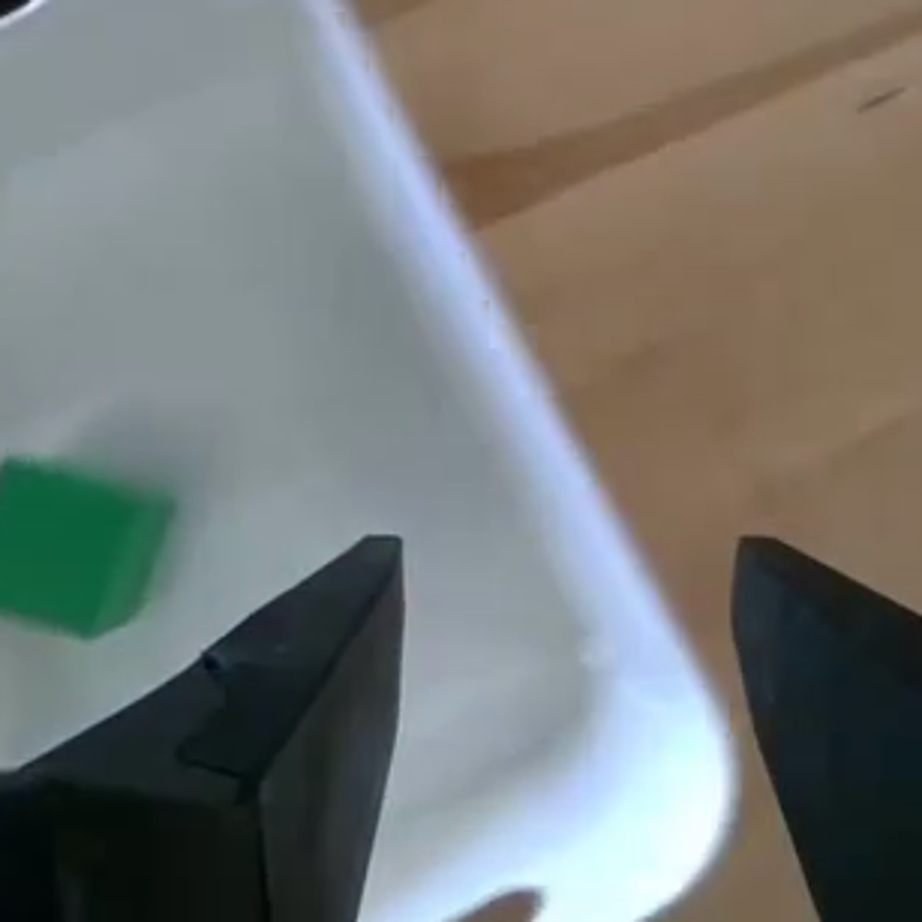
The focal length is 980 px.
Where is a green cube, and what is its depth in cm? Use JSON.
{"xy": [61, 545], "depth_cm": 19.9}
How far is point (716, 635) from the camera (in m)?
0.24
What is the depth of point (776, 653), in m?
0.09
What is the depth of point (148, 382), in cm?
23.0
